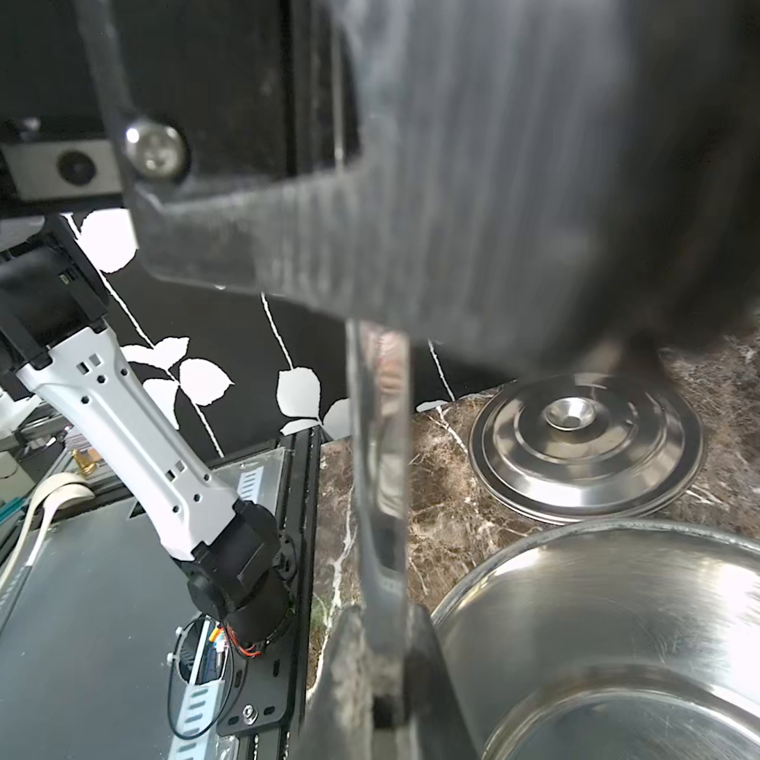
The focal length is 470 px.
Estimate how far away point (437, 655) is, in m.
0.077
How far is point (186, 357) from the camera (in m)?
0.677
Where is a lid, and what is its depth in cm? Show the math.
Pixel: (585, 443)
Edges: (471, 466), (702, 428)
Size in pixels = √((702 - 471)² + (466 - 428)²) = 234 px
True size ≈ 25.8 cm
Distance from the camera = focal length × true size / size in pixels = 470 × 25.8 / 234 = 51.8 cm
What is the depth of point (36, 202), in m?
0.090
